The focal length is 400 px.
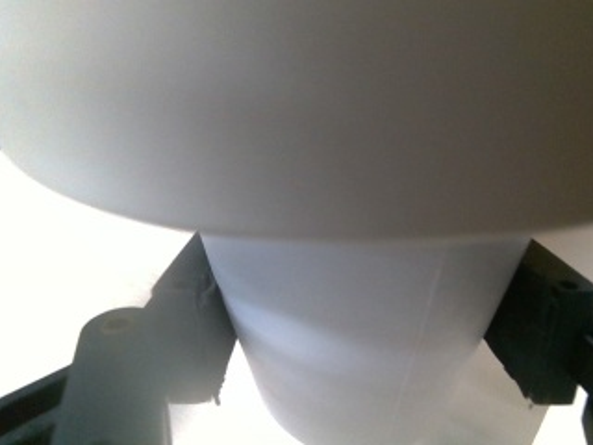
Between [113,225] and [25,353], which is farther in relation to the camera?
[113,225]

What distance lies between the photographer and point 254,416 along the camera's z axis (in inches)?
7.72

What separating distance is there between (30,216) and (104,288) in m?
0.157

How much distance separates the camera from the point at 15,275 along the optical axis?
0.306 meters

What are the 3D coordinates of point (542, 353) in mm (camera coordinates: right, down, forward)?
(46, 24, 72)

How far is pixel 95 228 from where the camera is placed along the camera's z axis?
35.9 centimetres

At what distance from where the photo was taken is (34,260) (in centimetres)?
32.1

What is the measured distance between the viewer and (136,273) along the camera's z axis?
0.300m

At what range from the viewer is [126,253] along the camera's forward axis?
323 millimetres

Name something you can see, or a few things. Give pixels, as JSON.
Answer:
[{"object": "white cup wall", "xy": [343, 369]}]

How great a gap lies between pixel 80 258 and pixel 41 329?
0.074 metres

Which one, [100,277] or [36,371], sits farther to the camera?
[100,277]

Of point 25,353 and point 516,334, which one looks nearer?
point 516,334

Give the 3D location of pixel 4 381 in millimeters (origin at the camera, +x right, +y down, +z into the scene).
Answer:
(-157, 86, 225)

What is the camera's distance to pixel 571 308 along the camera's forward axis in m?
0.068

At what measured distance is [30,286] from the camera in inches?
11.54

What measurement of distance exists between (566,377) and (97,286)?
28.9 cm

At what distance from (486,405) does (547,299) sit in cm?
14.2
